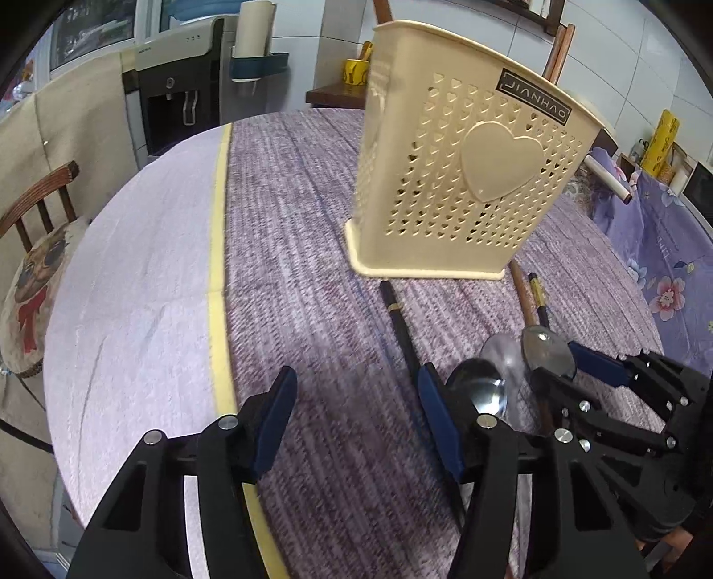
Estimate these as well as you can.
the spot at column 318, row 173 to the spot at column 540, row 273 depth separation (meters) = 0.036
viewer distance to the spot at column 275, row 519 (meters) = 0.088
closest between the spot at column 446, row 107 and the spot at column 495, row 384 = spot at column 446, row 107
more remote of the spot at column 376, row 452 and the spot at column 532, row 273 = spot at column 532, row 273
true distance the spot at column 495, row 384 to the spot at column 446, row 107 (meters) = 0.137
